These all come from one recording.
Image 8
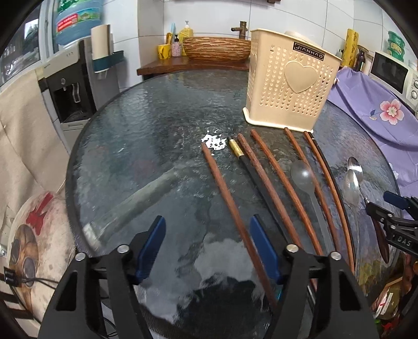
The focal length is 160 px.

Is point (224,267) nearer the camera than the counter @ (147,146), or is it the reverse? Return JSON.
{"result": "point (224,267)"}
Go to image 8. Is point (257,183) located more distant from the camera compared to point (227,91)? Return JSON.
{"result": false}
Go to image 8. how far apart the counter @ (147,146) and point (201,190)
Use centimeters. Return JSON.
{"result_cm": 10.3}
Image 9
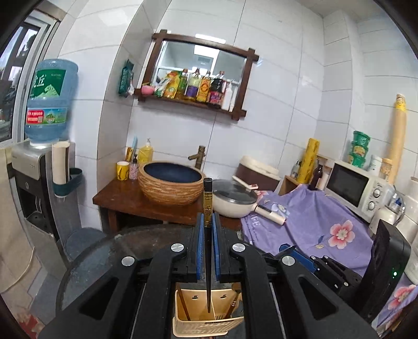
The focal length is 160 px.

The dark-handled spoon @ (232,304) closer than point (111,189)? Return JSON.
{"result": true}
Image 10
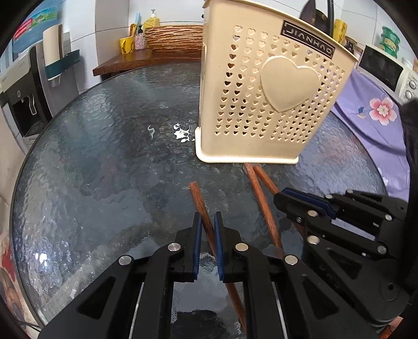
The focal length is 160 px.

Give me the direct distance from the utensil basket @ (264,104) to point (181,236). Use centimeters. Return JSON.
{"result_cm": 11.8}
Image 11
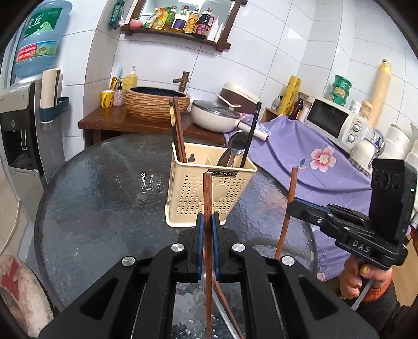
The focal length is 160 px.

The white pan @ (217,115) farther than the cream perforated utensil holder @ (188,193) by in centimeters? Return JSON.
{"result_cm": 49.8}
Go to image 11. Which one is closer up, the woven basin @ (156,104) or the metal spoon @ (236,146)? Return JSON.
{"result": "metal spoon"}
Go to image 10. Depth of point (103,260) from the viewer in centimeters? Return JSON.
{"result_cm": 9.7}
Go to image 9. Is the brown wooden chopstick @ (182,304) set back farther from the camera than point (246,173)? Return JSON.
{"result": false}
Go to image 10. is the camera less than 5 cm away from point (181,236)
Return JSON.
{"result": false}
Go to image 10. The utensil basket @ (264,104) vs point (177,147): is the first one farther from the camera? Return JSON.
{"result": false}
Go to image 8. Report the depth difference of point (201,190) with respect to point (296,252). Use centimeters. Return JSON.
{"result_cm": 9.4}
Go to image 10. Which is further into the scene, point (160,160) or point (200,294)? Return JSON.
{"result": "point (160,160)"}
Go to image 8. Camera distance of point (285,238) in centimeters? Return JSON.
{"result_cm": 12.4}
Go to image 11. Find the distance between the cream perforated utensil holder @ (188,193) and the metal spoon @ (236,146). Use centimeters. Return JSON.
{"result_cm": 12.7}
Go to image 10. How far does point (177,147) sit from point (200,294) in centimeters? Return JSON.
{"result_cm": 15.3}
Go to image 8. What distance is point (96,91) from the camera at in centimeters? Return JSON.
{"result_cm": 54.6}
